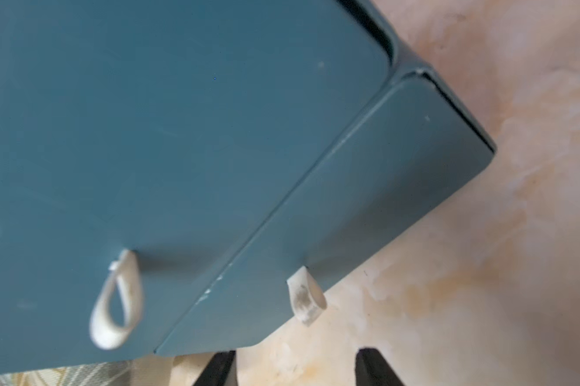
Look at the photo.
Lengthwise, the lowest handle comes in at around two centimetres.
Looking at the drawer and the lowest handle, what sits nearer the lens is the drawer.
